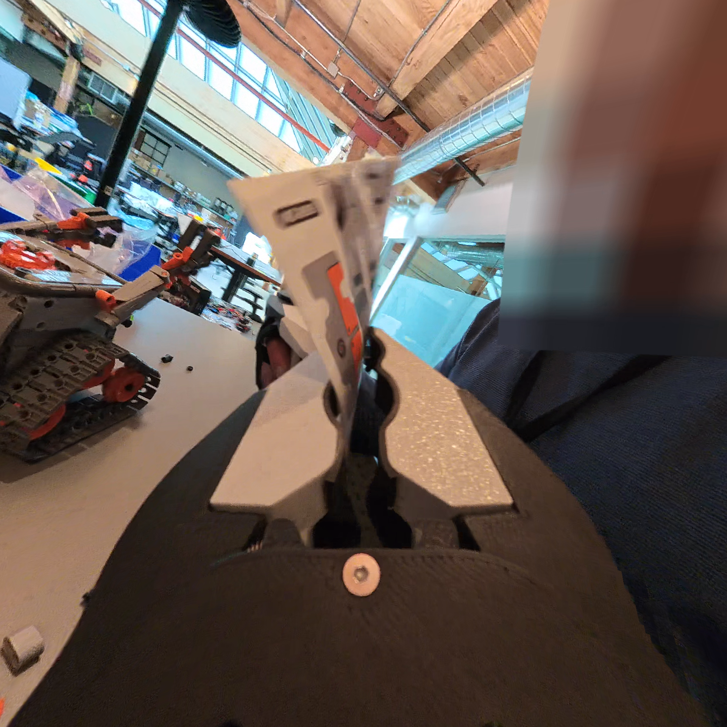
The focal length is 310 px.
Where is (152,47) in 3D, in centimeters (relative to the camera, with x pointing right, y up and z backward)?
(-74.6, 111.7, -108.0)

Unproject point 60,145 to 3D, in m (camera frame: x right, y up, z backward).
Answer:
(-4.678, 3.367, -4.714)

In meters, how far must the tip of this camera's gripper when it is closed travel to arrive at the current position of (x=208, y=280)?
4.027

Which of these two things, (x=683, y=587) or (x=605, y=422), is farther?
(x=605, y=422)

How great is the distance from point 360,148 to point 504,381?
4295mm

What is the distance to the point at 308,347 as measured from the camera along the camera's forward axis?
0.215 m

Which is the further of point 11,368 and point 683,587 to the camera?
point 11,368

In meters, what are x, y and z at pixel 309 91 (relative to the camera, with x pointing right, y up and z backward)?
(-0.599, 3.025, -3.386)

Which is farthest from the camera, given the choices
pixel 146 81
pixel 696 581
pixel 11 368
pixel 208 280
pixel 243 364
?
pixel 208 280

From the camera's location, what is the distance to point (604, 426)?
0.802 ft

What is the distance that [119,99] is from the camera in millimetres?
4937

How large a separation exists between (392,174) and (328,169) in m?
0.037

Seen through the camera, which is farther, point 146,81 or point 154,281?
point 146,81

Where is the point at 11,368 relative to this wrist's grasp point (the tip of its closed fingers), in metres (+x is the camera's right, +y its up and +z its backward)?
(-0.234, -0.019, -0.051)

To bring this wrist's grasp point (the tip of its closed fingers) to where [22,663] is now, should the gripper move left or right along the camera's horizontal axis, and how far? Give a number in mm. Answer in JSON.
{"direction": "left", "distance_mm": 146}

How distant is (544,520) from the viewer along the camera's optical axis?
0.060 m

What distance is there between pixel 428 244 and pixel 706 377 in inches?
180.15

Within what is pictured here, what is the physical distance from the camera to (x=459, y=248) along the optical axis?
3.961 metres

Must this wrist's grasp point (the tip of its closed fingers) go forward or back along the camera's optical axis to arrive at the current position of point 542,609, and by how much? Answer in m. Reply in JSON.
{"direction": "back", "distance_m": 0.106}

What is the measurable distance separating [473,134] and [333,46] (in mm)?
2464

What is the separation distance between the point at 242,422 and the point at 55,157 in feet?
24.760

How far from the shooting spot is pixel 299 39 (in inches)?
125.52

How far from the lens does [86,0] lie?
4101mm

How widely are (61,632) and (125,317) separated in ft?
0.637

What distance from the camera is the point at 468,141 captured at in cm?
213.6

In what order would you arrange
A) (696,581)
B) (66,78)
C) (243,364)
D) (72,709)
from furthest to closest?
1. (66,78)
2. (243,364)
3. (696,581)
4. (72,709)

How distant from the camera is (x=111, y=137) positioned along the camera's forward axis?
4704 millimetres
